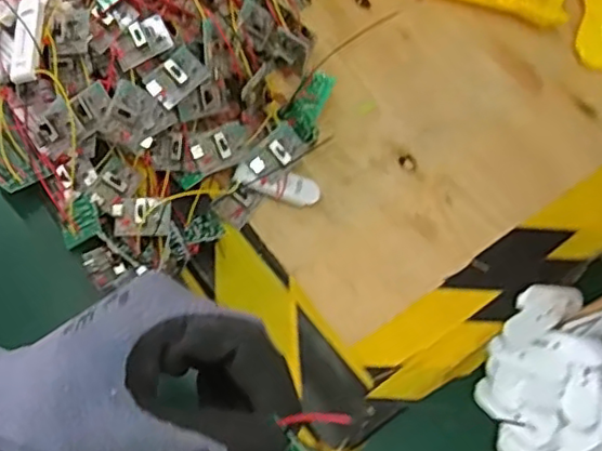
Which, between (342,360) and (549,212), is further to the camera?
(549,212)

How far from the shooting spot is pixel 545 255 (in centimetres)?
46.8

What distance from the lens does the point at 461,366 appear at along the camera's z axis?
434mm

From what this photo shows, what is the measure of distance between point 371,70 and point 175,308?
304 millimetres

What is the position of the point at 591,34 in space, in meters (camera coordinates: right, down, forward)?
(0.206, -0.138, 0.530)

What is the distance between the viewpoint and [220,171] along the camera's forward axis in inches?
17.02

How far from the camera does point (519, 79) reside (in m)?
0.52

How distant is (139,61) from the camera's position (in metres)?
0.41

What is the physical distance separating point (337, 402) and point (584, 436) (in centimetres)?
14.9

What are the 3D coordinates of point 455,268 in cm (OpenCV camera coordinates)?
(9.7, 2.9, 45.4)

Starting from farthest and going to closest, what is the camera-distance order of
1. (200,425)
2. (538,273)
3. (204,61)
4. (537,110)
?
(537,110) → (538,273) → (204,61) → (200,425)

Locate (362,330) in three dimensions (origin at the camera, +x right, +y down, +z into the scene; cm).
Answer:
(3.6, 6.7, 42.9)

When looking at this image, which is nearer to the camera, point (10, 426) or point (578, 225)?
point (10, 426)

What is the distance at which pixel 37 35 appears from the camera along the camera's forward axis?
16.01 inches

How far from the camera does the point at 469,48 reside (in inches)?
20.44

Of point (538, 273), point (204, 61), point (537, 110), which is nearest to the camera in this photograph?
point (204, 61)

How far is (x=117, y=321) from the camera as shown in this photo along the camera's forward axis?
0.25m

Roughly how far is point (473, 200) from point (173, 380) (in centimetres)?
26.0

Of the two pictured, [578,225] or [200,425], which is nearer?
[200,425]

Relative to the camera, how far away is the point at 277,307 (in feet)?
1.39

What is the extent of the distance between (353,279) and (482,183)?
117 millimetres

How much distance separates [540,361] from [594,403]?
0.04m

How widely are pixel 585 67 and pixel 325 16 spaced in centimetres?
19.1
